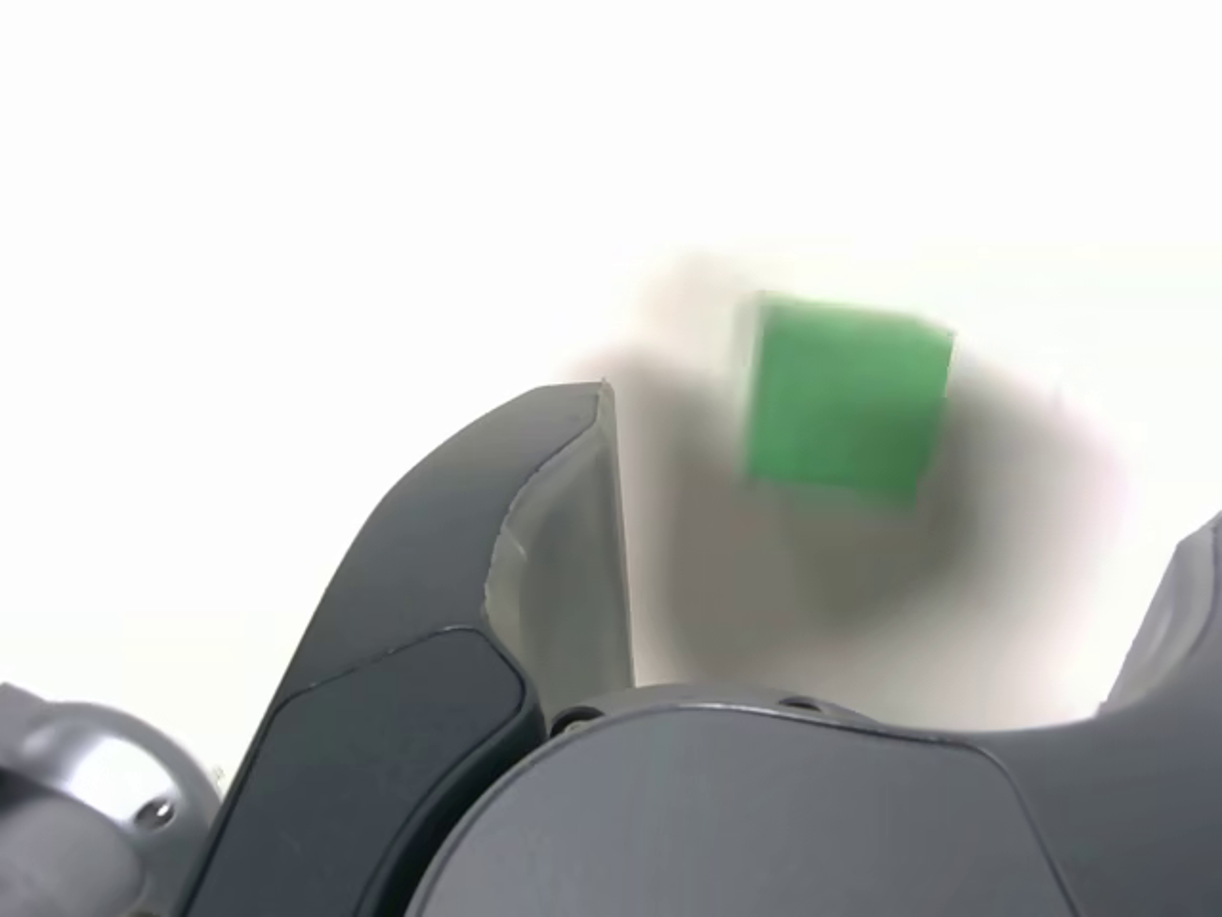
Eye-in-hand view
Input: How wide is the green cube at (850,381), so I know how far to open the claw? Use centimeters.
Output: About 4.1cm.
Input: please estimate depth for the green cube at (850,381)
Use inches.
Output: About 6.5in from the camera.
